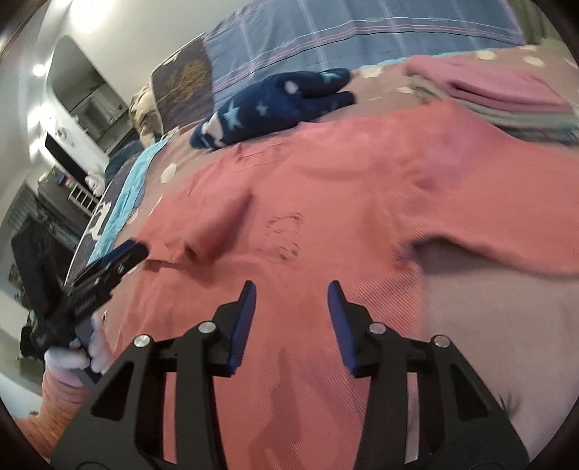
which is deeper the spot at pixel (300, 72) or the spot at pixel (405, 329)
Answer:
The spot at pixel (300, 72).
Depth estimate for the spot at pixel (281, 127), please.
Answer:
12.8in.
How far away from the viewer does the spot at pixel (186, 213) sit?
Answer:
12.4in.
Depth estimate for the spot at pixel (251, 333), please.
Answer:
6.4in.
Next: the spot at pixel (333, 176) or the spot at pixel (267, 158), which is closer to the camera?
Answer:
The spot at pixel (333, 176).
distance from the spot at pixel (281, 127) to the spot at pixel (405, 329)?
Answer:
12.5in.
